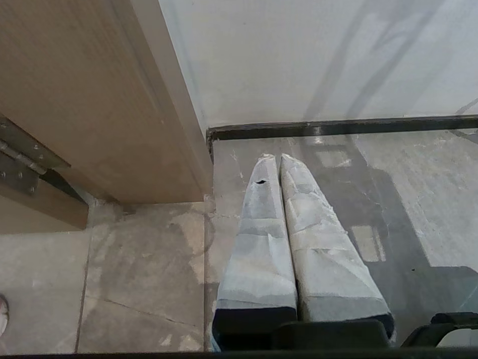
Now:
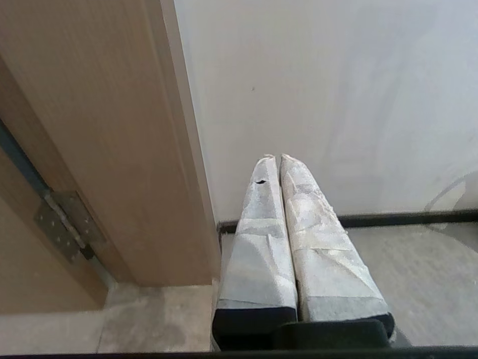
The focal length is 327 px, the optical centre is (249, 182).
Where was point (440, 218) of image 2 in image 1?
[472, 123]
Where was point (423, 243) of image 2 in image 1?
[445, 152]
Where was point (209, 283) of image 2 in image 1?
[200, 199]
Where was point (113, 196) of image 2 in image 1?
[58, 125]
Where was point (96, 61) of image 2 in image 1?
out of view
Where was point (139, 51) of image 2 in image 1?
out of view
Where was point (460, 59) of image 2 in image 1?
out of view
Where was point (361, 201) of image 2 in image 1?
[383, 103]
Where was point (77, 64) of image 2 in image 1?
out of view
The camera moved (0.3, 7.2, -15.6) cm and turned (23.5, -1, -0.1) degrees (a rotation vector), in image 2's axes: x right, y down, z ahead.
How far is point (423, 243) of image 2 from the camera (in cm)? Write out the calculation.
Same point in image 1: (445, 152)
Lens distortion: small
With the camera's turn undone = (445, 152) rotated by (-23.5, 1, 0.1) degrees = (463, 291)
Parallax in y = 291 - 243 = 48 px
Pixels from centre = 291 - 182 = 109 px
Depth = (focal length × move down - pixels from centre × move ahead) / parallax = (327 × 7.2 - 109 × (-15.6)) / 48 = (2354.4 - (-1700.4)) / 48 = 4054.8 / 48 = 84.5 cm
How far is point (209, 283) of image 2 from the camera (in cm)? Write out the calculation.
Same point in image 1: (200, 199)
Lens distortion: small
With the camera's turn undone = (200, 199) rotated by (-23.5, 1, 0.1) degrees = (200, 345)
Parallax in y = 345 - 283 = 62 px
Pixels from centre = 345 - 182 = 163 px
Depth = (focal length × move down - pixels from centre × move ahead) / parallax = (327 × 7.2 - 163 × (-15.6)) / 62 = (2354.4 - (-2542.8)) / 62 = 4897.2 / 62 = 79.0 cm
